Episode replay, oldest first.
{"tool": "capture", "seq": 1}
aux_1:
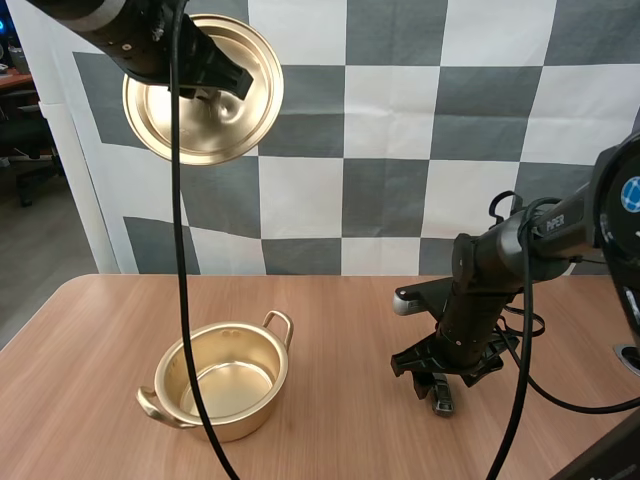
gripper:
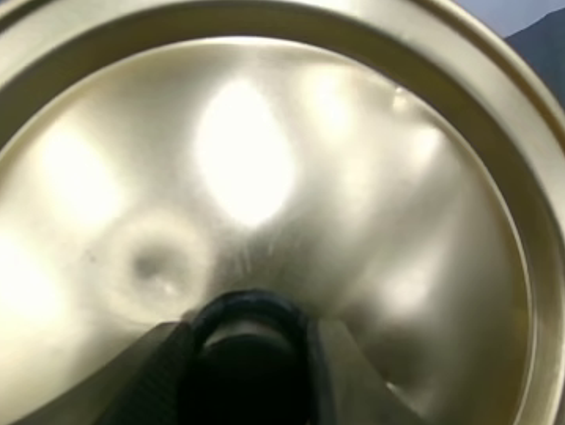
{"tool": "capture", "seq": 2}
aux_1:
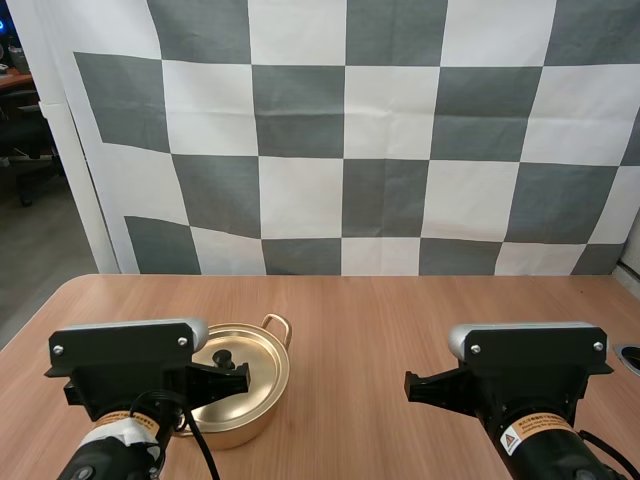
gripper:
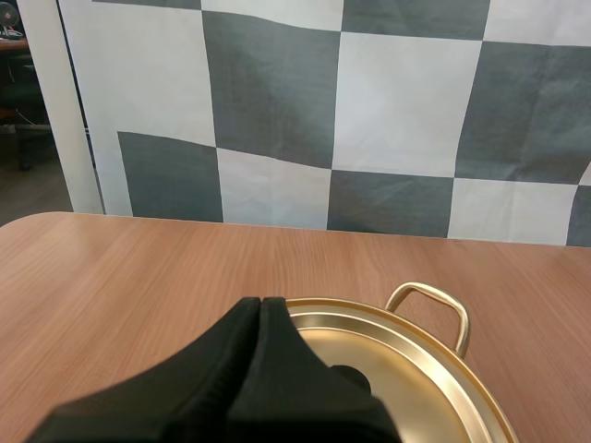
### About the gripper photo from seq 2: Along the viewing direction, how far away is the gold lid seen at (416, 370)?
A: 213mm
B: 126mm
A

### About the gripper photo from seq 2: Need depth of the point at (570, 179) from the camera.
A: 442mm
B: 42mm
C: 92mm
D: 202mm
A

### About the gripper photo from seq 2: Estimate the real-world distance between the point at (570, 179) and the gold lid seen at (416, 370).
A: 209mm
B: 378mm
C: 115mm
B

